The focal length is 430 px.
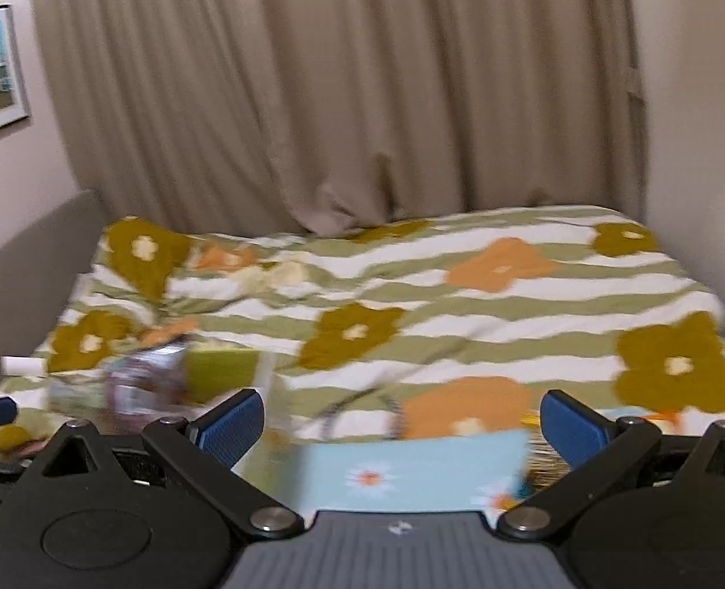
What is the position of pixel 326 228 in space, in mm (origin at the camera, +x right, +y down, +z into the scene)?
(-118, -213, 1377)

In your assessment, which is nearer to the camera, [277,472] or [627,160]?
[277,472]

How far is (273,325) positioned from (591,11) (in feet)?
4.44

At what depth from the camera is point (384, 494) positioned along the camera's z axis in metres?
0.41

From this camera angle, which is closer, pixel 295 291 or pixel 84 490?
pixel 84 490

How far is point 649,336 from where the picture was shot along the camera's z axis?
2.325 ft

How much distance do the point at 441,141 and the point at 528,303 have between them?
67.5 centimetres

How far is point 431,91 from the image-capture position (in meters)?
1.24

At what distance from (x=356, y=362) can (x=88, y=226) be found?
4.305 feet

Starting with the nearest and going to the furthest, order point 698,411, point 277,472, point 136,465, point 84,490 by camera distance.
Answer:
1. point 84,490
2. point 136,465
3. point 277,472
4. point 698,411

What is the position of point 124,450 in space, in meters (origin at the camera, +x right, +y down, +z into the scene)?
(-0.054, 0.035, 0.082)

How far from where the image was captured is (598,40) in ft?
3.47

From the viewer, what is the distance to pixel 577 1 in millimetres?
990

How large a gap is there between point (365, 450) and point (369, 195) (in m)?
1.08

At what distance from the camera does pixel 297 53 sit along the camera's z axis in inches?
47.10

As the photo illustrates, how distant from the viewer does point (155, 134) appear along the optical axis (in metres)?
1.42

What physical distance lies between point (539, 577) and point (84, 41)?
6.270 ft

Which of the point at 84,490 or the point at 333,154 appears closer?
the point at 84,490

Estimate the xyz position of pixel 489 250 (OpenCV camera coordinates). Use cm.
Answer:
(33.4, -11.8, 109.9)

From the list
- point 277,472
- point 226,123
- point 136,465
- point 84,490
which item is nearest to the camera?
point 84,490

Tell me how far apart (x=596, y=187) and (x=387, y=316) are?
93.6cm

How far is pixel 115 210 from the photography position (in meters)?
1.58

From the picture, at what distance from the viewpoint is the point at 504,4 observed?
1.06 meters
